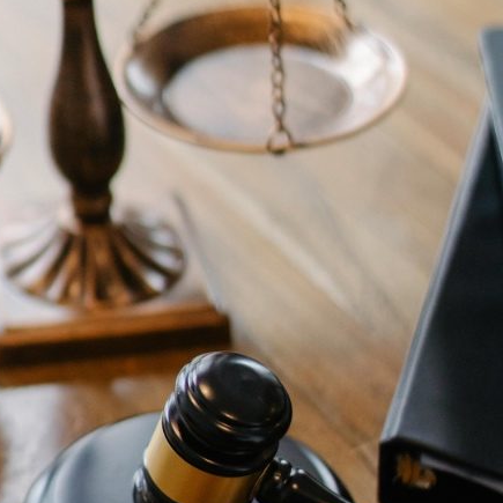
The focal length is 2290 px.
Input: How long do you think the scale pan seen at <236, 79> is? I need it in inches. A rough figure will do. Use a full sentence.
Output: In the real world, the longest dimension of the scale pan seen at <236, 79> is about 4 in.
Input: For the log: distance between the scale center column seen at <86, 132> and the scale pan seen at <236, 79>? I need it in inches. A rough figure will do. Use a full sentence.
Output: Measured point to point, the scale center column seen at <86, 132> and the scale pan seen at <236, 79> are 3 in apart.
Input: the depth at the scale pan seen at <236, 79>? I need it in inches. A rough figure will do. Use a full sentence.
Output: The distance from the camera to the scale pan seen at <236, 79> is 33 in.
